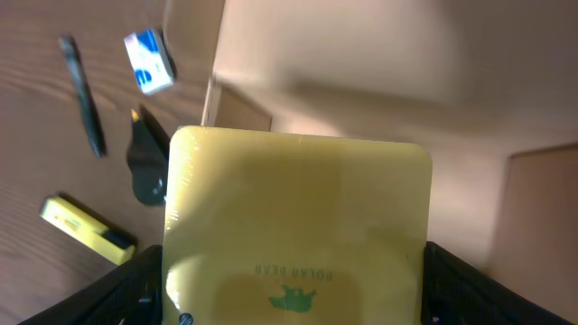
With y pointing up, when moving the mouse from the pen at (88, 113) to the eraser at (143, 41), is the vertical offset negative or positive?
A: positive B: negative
A
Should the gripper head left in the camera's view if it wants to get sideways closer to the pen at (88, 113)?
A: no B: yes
B
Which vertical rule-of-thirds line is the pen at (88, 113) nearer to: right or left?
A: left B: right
A
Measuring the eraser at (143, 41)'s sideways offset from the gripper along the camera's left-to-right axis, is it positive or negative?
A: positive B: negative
B
